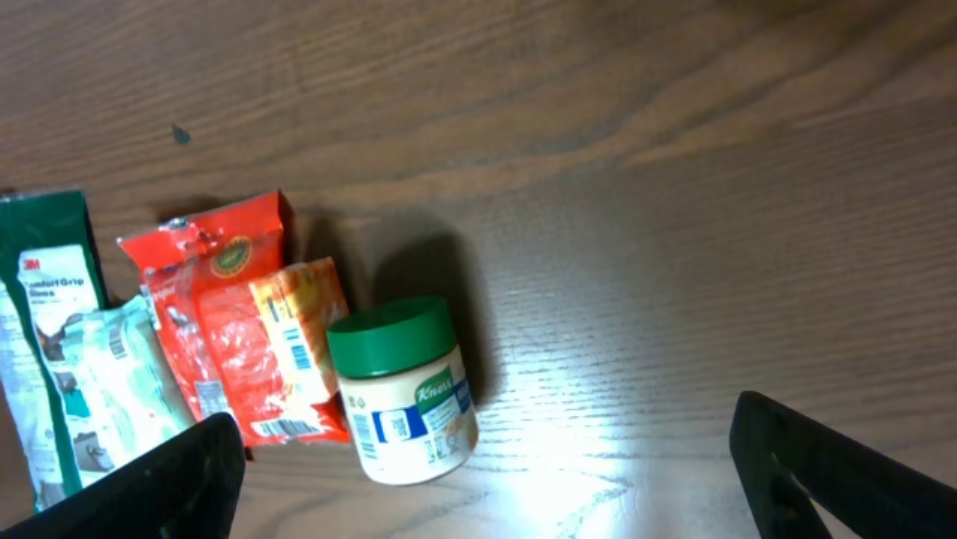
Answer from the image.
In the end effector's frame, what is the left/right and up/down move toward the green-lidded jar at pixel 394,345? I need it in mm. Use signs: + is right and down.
(-39, 58)
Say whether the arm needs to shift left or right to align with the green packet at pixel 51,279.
left
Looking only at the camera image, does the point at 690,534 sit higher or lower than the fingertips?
lower
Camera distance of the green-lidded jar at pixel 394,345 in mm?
231
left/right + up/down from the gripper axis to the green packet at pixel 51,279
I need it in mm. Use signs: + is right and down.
(-313, 84)
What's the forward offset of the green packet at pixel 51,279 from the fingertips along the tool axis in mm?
244
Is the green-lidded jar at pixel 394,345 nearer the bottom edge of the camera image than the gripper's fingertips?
no
